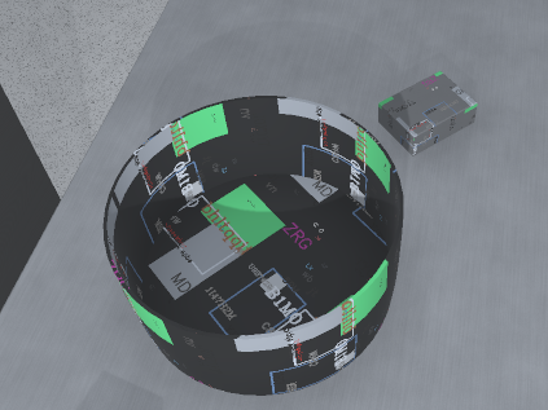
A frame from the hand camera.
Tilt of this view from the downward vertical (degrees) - 37 deg
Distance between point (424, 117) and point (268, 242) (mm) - 146 mm
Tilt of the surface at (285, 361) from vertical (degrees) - 1 deg
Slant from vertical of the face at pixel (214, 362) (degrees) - 2 deg
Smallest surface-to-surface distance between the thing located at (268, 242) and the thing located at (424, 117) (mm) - 56 mm
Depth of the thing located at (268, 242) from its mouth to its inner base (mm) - 74 mm
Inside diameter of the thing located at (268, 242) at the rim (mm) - 168 mm
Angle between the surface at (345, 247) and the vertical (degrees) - 90 deg
